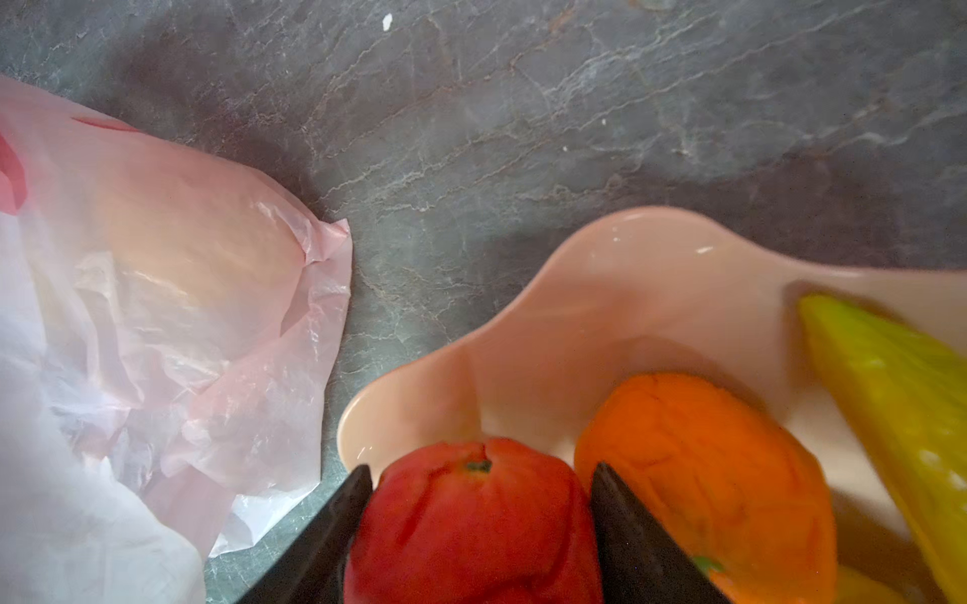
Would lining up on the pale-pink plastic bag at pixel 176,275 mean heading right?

No.

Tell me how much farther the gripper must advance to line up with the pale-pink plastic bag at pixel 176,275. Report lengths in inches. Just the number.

2

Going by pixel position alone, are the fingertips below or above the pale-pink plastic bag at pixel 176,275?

Below.

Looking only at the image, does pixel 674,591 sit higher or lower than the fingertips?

Lower.

